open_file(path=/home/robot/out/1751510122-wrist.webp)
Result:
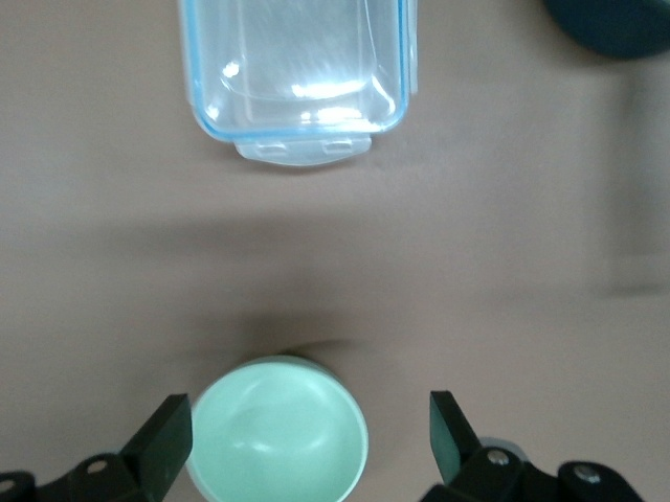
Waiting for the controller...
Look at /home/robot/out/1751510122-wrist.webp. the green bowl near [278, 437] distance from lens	33.5 centimeters
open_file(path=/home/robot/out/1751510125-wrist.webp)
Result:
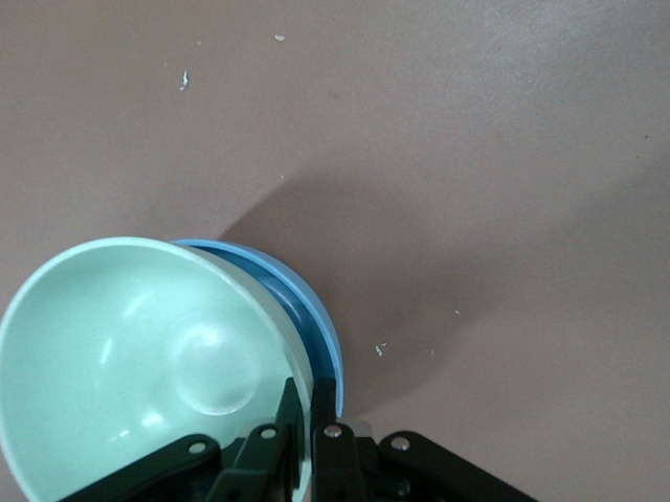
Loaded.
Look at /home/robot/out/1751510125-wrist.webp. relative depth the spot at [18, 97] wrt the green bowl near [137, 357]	5.0 centimeters
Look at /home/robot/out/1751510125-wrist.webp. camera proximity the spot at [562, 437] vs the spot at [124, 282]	The spot at [124, 282]
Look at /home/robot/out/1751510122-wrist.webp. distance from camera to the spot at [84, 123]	30.2 centimeters
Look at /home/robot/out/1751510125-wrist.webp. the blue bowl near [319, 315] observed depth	17.7 centimeters
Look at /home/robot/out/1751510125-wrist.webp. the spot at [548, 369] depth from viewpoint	19.9 centimeters
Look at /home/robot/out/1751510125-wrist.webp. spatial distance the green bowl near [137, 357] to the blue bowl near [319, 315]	8.7 centimeters
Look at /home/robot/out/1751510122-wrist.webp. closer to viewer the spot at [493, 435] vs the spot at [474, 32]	The spot at [474, 32]
